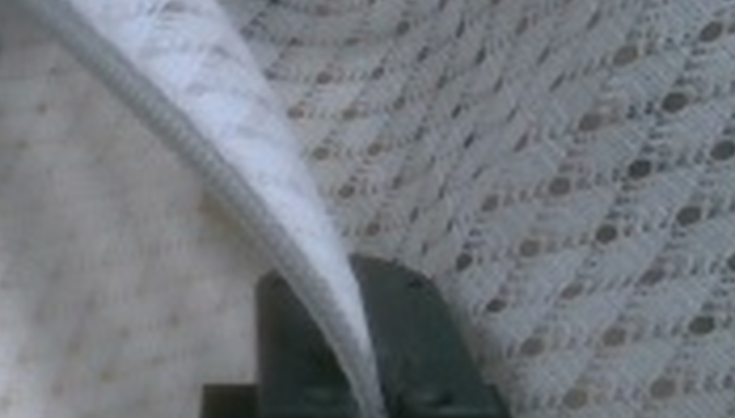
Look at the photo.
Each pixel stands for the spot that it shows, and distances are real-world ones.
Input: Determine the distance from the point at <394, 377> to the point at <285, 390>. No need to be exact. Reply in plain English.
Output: 1cm
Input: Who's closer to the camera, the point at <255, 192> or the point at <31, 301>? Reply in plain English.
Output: That's the point at <255, 192>.
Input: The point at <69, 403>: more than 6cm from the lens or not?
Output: yes
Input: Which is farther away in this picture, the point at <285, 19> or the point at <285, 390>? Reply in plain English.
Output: The point at <285, 19>, I'd say.
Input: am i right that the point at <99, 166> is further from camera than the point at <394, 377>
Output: yes
